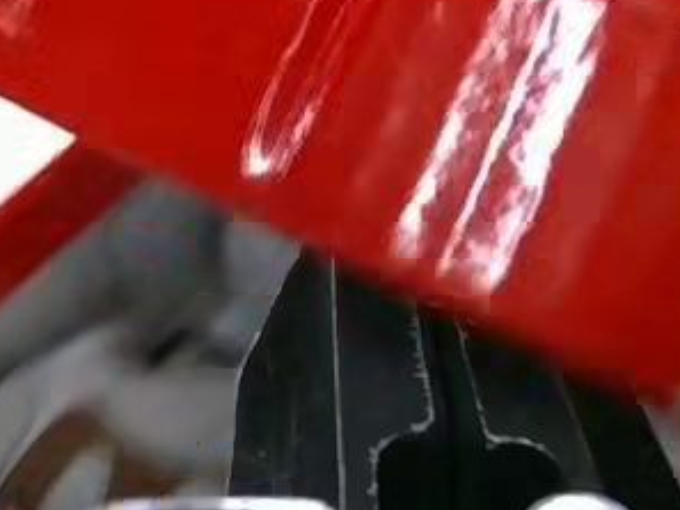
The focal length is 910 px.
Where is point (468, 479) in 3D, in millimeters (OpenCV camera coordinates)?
(9, 15, 63)

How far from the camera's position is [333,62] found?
74mm

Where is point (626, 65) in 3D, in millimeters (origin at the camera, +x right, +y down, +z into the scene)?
(24, -16, 74)

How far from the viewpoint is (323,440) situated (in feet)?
0.203

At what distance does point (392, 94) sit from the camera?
0.075m

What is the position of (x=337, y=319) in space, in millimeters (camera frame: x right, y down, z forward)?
(0, 5, 72)

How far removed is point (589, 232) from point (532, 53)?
0.051 ft

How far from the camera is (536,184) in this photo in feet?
0.248

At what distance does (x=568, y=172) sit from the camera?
0.075 meters

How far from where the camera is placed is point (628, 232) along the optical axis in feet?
0.246

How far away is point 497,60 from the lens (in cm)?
7.5

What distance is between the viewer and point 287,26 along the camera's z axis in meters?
0.073

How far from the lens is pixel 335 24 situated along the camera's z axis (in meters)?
0.073
